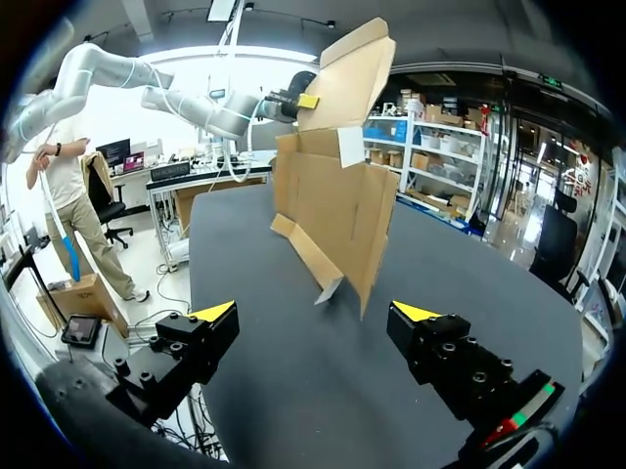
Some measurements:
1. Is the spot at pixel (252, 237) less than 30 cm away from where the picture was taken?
No.
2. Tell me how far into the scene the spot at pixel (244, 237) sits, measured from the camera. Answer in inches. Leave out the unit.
16.3
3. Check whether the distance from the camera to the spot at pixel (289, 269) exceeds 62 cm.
No.
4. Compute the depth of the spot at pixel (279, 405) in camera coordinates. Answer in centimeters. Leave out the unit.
13.5
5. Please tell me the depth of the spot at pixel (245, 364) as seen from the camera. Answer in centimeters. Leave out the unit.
17.0
